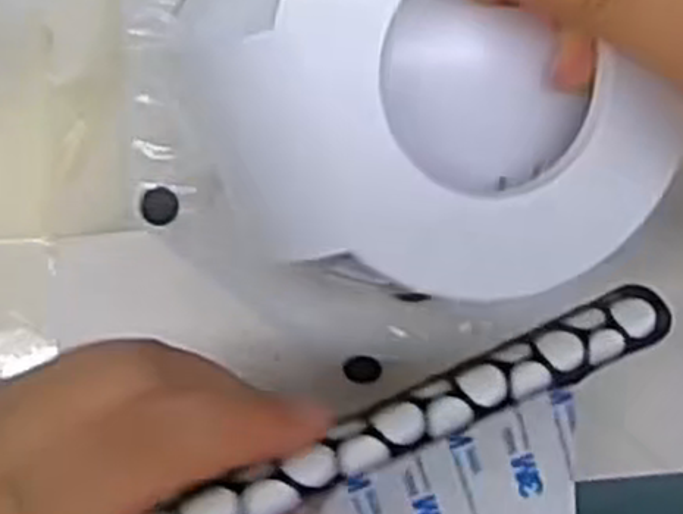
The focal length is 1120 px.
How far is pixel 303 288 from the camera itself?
0.974ft

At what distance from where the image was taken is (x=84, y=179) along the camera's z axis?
1.081 feet

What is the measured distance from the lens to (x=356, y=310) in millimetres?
293

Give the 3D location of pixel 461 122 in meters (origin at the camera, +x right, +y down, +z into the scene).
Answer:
(0.025, -0.028, 0.233)

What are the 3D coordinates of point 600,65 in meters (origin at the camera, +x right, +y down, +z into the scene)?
(0.052, -0.038, 0.222)

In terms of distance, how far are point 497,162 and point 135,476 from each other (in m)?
0.099

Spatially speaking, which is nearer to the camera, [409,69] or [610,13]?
[610,13]

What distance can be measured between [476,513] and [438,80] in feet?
0.394

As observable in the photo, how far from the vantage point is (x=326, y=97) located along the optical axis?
0.684ft

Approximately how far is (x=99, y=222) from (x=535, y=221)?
0.148m

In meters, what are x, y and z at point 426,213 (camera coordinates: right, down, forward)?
(0.016, -0.008, 0.215)

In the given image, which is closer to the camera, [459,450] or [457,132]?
[457,132]

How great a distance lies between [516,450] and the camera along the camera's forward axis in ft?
0.939

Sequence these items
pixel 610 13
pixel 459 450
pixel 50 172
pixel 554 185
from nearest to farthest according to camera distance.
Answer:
pixel 610 13 < pixel 554 185 < pixel 459 450 < pixel 50 172

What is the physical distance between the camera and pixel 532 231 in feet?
0.721

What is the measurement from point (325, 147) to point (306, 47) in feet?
0.061

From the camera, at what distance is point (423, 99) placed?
23.2 centimetres

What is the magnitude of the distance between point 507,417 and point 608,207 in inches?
3.09

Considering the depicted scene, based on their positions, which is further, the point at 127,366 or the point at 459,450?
the point at 459,450

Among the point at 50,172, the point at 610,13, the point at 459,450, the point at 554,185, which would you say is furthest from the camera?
the point at 50,172

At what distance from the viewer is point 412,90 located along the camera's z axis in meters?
0.231

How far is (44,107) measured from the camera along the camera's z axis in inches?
13.13

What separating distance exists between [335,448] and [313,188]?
0.049 metres
